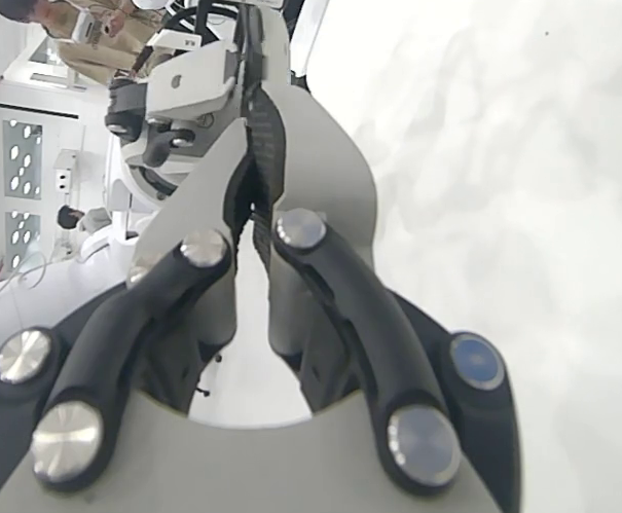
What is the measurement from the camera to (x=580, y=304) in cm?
22.6

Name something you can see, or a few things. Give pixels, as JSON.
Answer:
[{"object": "zip tie", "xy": [248, 66]}]

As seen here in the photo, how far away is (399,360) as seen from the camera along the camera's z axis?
0.077 m

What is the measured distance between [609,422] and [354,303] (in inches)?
7.09

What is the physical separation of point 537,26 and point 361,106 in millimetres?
205

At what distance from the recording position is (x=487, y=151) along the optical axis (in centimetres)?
27.6

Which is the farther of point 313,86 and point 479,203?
point 313,86

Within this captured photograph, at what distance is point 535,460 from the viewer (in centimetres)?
25.1

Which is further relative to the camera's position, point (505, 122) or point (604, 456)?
point (505, 122)

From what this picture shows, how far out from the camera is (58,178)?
5.155m

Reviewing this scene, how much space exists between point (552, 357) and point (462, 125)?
0.448ft

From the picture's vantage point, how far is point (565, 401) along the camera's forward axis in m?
0.235

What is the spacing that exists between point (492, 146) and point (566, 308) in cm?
9.3

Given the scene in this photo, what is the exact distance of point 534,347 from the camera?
0.818 ft

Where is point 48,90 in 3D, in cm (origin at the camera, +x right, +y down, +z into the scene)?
(-298.9, -185.9, 475.1)

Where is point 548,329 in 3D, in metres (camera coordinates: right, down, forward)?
(0.107, 0.028, 0.242)

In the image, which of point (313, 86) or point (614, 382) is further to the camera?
point (313, 86)

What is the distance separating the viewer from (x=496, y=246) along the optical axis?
0.270 m
